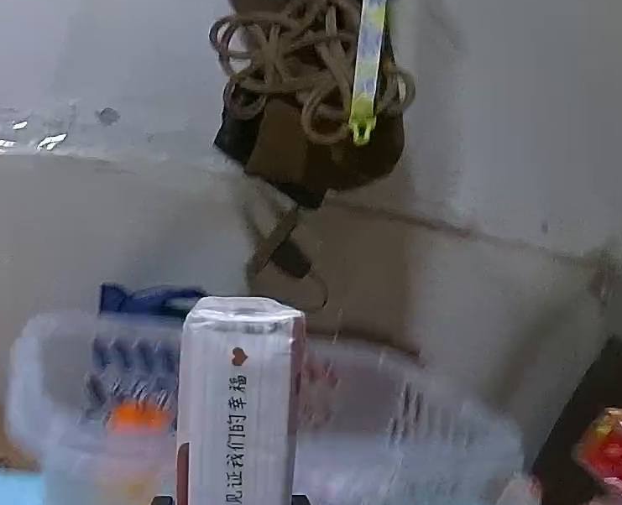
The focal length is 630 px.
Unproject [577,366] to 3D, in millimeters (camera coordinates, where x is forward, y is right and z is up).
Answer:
(1421, 659, -250)

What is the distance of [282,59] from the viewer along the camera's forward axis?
0.877 m

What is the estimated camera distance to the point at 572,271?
1374 mm

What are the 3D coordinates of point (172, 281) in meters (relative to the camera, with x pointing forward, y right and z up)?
(1.091, -0.244, -0.049)

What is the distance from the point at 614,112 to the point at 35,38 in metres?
1.246

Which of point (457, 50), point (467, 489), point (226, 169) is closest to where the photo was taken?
point (467, 489)

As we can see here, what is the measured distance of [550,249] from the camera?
1.344 meters

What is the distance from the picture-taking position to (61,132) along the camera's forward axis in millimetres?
996

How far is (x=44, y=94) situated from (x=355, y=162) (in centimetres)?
52.8

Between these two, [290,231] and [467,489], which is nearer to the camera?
[467,489]

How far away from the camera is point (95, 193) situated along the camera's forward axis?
3.370ft

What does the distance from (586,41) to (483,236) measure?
548 millimetres

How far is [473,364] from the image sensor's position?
131.9 cm

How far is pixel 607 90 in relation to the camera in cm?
134.6

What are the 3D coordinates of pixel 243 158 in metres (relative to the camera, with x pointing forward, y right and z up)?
(0.910, -0.095, 0.138)

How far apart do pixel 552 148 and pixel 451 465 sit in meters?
1.156

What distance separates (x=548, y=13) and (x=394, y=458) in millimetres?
1268

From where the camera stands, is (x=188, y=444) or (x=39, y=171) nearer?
(x=188, y=444)

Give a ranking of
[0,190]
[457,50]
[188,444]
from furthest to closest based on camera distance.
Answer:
[457,50], [0,190], [188,444]

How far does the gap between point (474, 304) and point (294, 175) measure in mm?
575

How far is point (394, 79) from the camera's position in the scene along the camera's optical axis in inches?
33.36

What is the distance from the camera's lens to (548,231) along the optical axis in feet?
4.379

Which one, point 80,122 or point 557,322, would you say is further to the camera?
point 557,322
